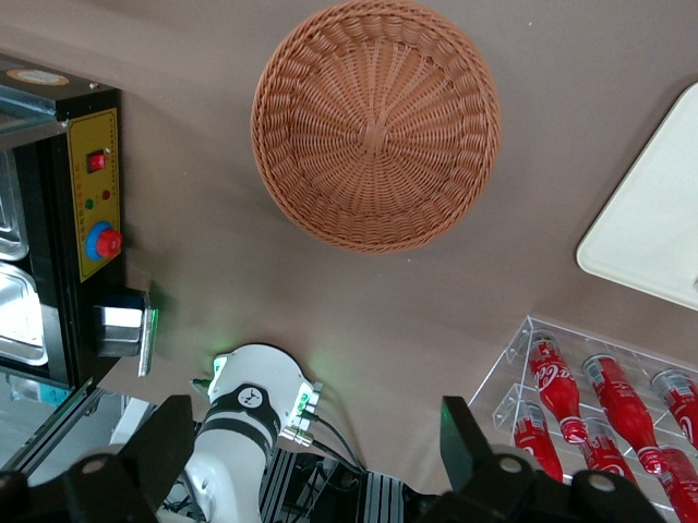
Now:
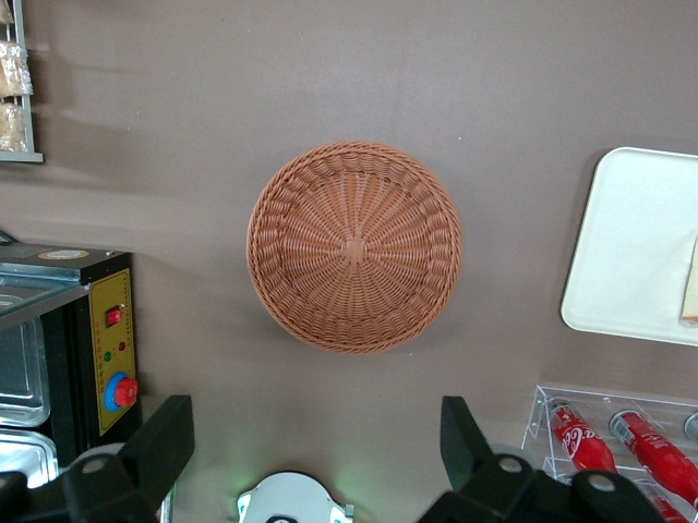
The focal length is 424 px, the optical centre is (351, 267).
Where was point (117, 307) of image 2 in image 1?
[101, 152]
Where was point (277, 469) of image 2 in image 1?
[255, 339]
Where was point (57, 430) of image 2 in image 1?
[36, 269]
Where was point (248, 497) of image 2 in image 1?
[224, 359]
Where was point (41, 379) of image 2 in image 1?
[17, 216]
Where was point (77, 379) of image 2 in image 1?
[56, 223]
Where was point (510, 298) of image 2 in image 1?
[529, 225]
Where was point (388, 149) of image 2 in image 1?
[441, 21]
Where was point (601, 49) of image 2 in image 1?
out of view
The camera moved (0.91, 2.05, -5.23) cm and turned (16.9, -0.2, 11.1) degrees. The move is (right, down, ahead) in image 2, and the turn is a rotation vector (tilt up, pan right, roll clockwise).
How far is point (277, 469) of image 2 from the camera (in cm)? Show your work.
Same point in image 1: (255, 339)
Lens distortion: small
Corrected for the turn = (255, 339) rotated by (-16.9, 0.2, -11.1) degrees = (277, 498)
Disparity in y = 498 - 469 = 29 px
Pixels from centre = 498 - 267 = 231 px
Depth = (focal length · move down - pixels from centre · move ahead) / disparity = (424 · 2.05 - 231 · (-5.23)) / 29 = (869.2 - (-1208.13)) / 29 = 2077.33 / 29 = 71.6 cm
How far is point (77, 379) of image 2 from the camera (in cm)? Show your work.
Same point in image 1: (56, 223)
Lens distortion: small
Corrected for the turn = (56, 223) rotated by (-16.9, 0.2, -11.1) degrees = (58, 408)
Disparity in y = 408 - 379 = 29 px
Pixels from centre = 408 - 267 = 141 px
Depth = (focal length · move down - pixels from centre · move ahead) / disparity = (424 · 2.05 - 141 · (-5.23)) / 29 = (869.2 - (-737.43)) / 29 = 1606.63 / 29 = 55.4 cm
